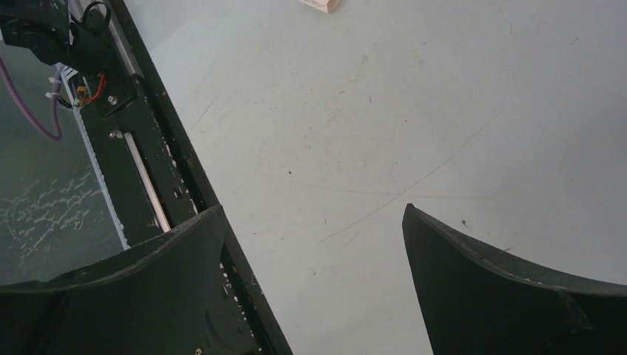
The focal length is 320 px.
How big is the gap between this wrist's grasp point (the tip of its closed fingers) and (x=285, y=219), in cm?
26.4

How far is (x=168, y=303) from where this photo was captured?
9.2cm

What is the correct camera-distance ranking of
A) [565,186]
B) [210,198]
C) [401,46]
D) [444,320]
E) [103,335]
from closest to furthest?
[103,335], [444,320], [565,186], [401,46], [210,198]

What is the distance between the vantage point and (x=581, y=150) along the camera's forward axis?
0.338 m

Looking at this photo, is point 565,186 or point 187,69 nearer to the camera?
point 565,186

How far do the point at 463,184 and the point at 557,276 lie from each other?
309mm

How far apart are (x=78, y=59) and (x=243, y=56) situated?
24.9 cm

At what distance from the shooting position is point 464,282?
88 mm

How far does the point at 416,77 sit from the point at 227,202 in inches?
11.59

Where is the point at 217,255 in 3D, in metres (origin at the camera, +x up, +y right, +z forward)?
(-0.034, -0.043, 0.137)

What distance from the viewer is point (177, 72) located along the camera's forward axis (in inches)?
19.29

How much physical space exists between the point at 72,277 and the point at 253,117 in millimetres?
388

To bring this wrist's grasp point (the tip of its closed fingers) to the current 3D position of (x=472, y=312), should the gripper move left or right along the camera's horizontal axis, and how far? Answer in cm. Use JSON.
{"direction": "right", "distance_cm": 4.3}

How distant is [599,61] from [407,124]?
0.703 feet

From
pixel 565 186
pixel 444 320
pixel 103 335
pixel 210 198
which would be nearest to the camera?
pixel 103 335

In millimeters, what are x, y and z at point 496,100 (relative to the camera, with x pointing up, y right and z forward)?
(90, 209, 367)

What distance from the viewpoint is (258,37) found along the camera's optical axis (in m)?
0.462

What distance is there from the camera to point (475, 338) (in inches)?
3.25

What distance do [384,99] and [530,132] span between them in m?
0.167

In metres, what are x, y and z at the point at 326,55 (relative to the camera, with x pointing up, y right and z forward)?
(0.166, 0.014, 0.431)

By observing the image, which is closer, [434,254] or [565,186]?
[434,254]

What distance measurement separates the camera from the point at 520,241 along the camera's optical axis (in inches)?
13.33

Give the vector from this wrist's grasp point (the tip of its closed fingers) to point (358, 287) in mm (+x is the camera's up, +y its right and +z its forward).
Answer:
(-112, 51, 223)

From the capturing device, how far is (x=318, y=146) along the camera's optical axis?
413 mm

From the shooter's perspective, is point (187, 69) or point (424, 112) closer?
point (424, 112)

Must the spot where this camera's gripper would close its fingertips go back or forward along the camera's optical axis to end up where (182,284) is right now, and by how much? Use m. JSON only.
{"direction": "back", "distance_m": 0.048}

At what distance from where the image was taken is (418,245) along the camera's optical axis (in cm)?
12.6
